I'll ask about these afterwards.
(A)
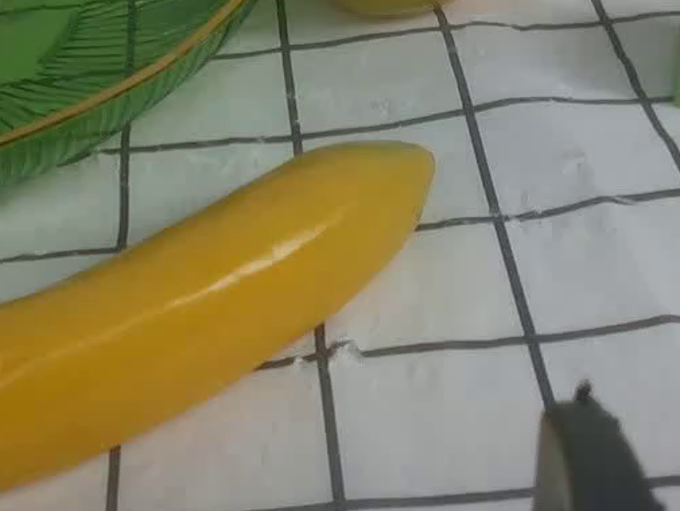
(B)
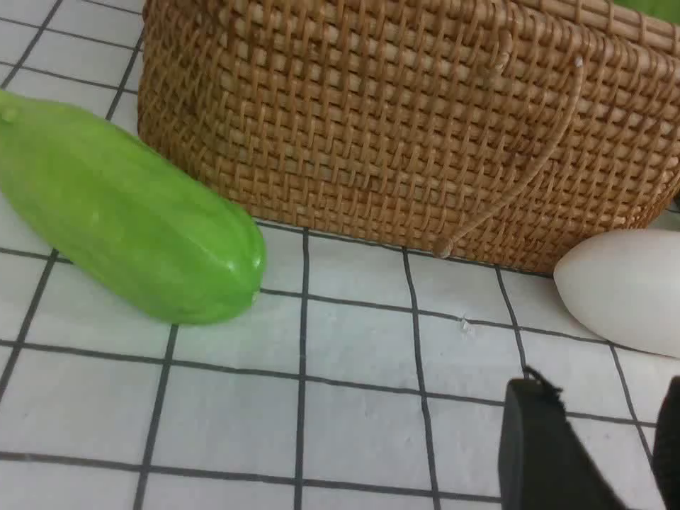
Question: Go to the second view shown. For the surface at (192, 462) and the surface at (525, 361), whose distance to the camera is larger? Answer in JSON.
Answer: {"answer": "surface at (525, 361)"}

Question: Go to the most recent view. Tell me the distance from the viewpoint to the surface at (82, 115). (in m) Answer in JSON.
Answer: {"answer_m": 0.254}

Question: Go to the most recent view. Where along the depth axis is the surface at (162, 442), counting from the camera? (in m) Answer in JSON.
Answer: {"answer_m": 0.214}

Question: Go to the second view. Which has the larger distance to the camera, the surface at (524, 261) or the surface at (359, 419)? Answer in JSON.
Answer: {"answer": "surface at (524, 261)"}

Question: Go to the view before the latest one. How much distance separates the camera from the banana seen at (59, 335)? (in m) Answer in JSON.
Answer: {"answer_m": 0.243}

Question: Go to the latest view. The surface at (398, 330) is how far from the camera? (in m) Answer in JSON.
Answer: {"answer_m": 0.279}

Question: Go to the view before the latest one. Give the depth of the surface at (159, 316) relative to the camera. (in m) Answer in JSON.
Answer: {"answer_m": 0.250}

